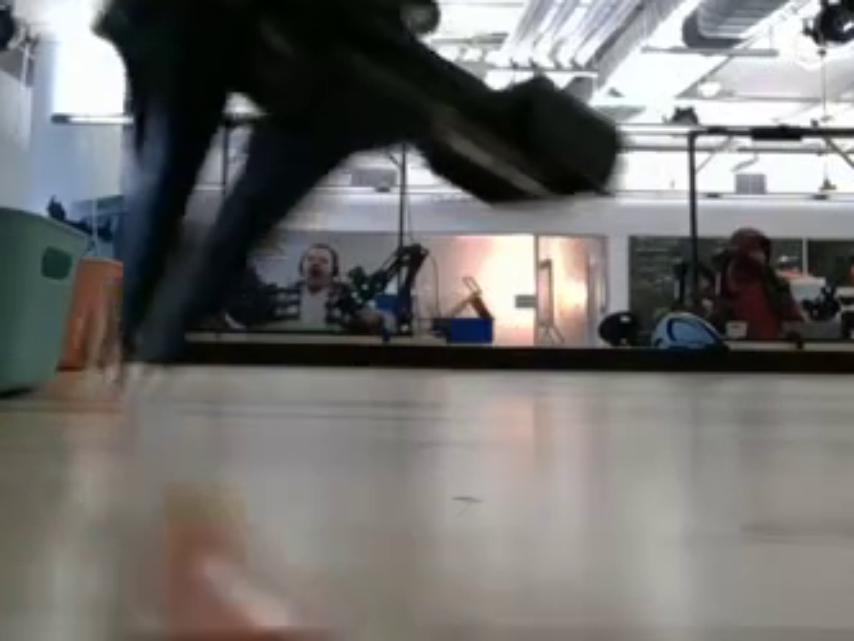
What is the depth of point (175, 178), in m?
0.169
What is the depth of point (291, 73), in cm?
25.9
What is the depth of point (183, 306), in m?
0.179
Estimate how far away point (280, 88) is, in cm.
26.7
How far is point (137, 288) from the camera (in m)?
0.174
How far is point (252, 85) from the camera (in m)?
0.268
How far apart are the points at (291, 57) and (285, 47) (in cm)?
0.4
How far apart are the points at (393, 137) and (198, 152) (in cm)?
4.2
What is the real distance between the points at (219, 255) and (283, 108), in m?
0.042
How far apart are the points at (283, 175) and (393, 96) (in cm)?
2.9
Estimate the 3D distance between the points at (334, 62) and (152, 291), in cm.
6.6
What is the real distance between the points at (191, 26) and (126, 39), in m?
0.045
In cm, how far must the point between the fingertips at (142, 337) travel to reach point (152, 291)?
1.4
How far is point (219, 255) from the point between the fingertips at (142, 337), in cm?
2.6
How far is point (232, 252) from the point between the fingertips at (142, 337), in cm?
2.8
